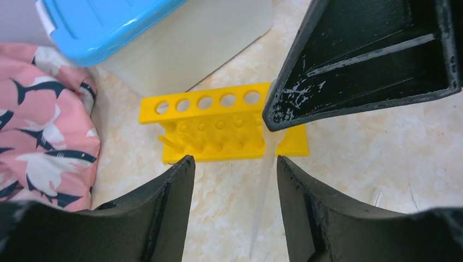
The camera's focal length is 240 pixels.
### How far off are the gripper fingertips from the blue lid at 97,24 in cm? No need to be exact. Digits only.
26

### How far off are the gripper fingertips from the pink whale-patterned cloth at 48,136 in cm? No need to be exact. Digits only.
42

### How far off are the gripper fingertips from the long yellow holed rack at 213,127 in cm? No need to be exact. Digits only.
24

